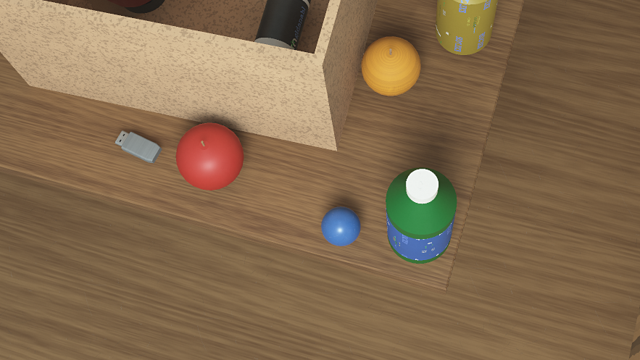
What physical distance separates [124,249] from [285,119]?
0.836 meters

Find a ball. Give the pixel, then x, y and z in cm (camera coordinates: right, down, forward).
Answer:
(341, 226), at (2.2, 4.9, 101.3)

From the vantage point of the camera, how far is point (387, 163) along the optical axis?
1.077 metres

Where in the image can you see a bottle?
(420,214)

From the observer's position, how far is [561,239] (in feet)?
5.642

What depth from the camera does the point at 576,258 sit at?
1706 mm

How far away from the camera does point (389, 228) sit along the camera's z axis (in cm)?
98.2

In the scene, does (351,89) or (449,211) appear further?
(351,89)

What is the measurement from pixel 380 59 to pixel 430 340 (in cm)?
76.1

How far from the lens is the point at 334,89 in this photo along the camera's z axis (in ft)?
3.202

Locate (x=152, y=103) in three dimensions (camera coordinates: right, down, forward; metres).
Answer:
(-0.191, -0.087, 1.095)

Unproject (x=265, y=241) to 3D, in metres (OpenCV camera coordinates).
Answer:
(-0.061, 0.069, 1.068)

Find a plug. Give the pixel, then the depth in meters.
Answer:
[138, 146], 1.096 meters

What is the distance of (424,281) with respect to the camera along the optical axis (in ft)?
3.377

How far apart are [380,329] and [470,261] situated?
0.666ft

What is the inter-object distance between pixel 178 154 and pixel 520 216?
0.874 meters

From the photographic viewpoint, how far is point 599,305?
1676mm

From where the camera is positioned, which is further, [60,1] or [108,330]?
[108,330]

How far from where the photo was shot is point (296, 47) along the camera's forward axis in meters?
1.103

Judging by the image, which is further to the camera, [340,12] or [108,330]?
[108,330]
